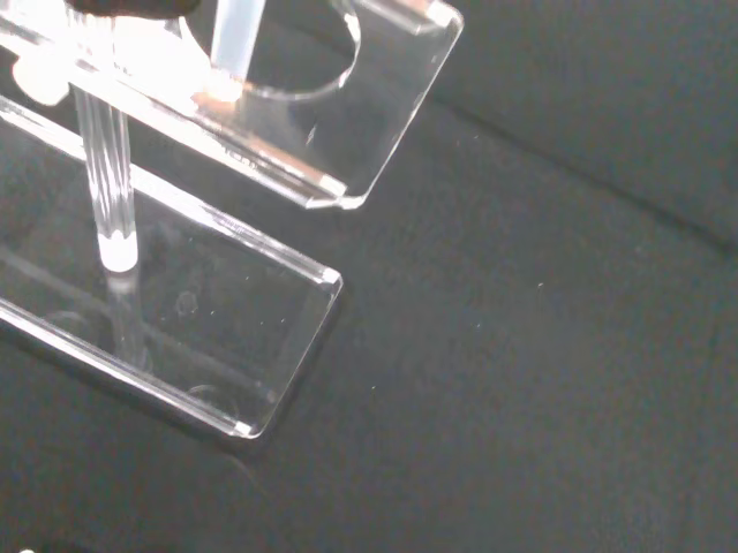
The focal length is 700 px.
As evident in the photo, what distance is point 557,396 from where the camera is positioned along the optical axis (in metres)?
0.369

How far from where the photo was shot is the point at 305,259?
1.195ft

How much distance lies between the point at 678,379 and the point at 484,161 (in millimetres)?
166

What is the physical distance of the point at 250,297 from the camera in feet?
1.140

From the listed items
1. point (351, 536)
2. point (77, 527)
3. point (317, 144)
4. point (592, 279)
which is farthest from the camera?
point (592, 279)

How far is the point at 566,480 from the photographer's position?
0.349m

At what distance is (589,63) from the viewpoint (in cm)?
49.3

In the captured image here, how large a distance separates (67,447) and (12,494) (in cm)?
2.6

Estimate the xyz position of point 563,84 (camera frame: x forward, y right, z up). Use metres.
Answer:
(0.477, 0.128, 0.130)

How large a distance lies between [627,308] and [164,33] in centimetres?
31.4

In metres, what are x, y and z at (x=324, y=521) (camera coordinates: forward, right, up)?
(0.311, -0.021, -0.107)

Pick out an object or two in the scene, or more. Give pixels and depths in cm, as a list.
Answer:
- top plate [382,111]: 17.8 cm

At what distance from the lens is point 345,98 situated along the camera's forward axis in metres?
0.177

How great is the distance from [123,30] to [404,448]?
0.228 m

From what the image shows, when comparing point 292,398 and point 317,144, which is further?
point 292,398

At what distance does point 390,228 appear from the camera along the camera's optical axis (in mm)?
389

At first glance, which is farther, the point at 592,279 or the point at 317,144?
the point at 592,279

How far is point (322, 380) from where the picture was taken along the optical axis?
340mm
